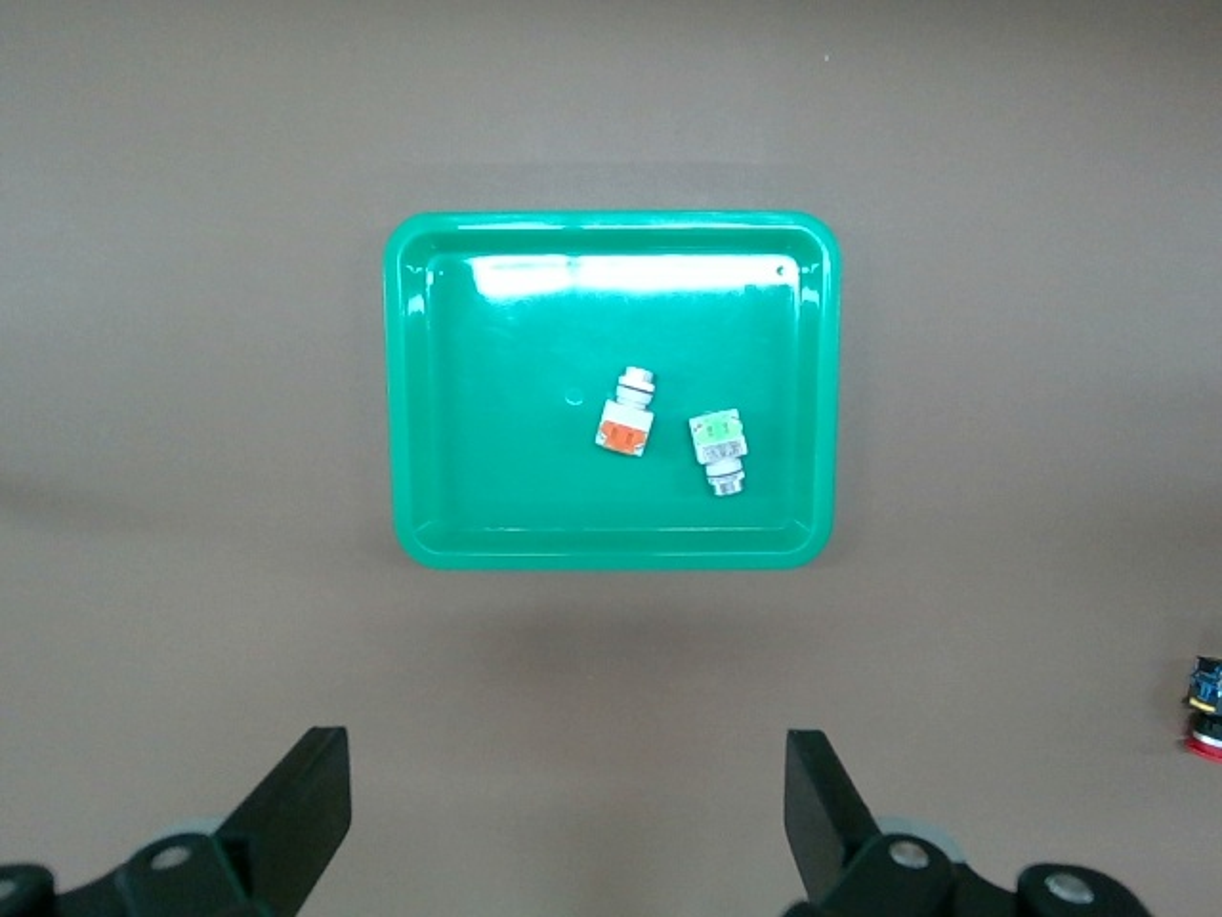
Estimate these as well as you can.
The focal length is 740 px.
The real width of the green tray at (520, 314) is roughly 33 centimeters.
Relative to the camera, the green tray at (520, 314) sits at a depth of 56 centimeters.
